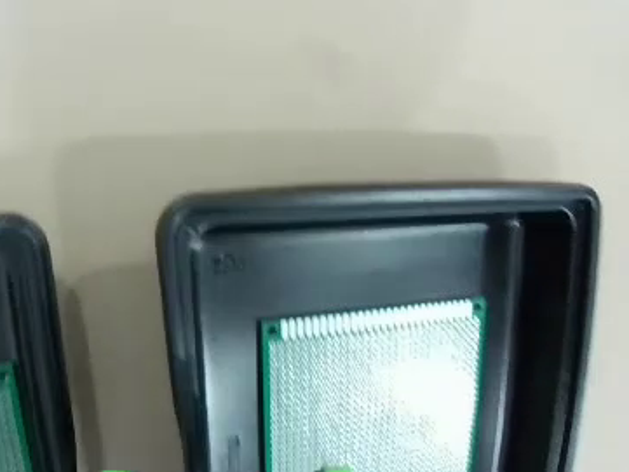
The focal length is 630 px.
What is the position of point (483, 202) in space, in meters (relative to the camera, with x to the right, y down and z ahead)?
(0.048, -0.010, 0.175)

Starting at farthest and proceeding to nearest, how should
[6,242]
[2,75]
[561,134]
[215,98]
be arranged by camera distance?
[561,134] → [215,98] → [2,75] → [6,242]

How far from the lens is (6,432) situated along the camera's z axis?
0.160 metres

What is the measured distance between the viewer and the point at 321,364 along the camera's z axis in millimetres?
193

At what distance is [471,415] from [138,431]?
0.389ft

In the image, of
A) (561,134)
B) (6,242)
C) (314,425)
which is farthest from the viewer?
(561,134)

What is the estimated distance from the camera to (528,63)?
212 mm

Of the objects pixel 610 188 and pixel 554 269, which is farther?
pixel 610 188

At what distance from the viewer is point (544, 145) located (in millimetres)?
218

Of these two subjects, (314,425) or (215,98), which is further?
(314,425)

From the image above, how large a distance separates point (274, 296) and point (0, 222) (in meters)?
0.083

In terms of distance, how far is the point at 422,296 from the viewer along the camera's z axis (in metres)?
0.202

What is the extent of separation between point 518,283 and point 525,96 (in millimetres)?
65

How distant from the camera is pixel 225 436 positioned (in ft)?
0.605

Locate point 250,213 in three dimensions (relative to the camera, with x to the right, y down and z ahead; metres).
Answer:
(-0.015, -0.006, 0.151)

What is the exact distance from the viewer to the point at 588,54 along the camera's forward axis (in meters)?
0.222

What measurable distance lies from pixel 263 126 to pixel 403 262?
0.199ft

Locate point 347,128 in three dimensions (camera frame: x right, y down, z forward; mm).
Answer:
(10, -33, 190)

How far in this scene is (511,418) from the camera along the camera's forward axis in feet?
0.714

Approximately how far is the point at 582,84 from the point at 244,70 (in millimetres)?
131

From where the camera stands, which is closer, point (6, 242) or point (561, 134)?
point (6, 242)

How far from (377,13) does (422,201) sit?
6.4cm

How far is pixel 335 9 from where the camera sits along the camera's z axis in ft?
0.604
